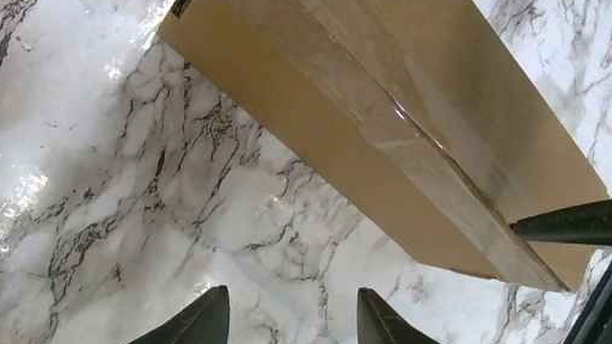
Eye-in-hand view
In a straight line, how far is the box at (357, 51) from the fingertips? -> 3.0 inches
